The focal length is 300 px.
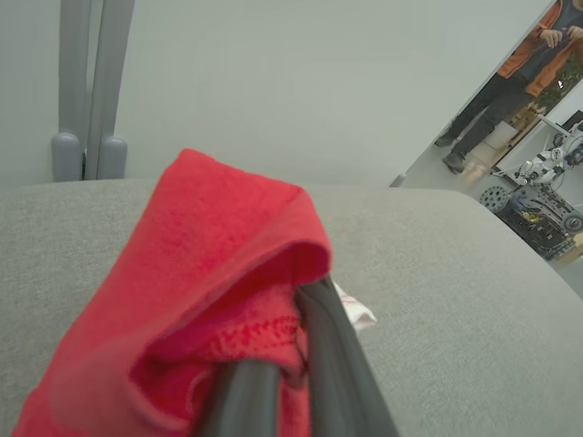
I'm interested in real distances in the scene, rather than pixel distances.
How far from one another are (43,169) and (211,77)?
0.328 meters

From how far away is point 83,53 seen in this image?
36.5 centimetres

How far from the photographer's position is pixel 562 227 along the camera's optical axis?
5.977 feet

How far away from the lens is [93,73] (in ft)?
1.268

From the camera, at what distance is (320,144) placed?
2.031ft

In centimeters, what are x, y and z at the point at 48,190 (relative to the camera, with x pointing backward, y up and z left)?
(-27.2, 2.7, 23.3)

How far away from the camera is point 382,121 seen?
2.132ft

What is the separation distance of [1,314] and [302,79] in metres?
0.483

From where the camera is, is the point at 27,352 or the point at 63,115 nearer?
the point at 27,352

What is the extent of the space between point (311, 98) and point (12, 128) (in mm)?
476

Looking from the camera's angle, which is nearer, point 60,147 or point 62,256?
point 62,256

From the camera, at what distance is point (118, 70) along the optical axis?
1.282 ft

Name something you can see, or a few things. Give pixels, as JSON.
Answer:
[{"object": "person", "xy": [532, 61]}]

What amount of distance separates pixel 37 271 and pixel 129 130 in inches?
12.28

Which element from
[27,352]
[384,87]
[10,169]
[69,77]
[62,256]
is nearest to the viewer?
[27,352]

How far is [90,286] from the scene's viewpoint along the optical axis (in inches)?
8.34

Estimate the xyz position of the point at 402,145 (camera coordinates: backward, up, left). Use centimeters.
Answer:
(-74.5, 18.5, -28.0)

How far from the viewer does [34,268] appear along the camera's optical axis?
208 millimetres
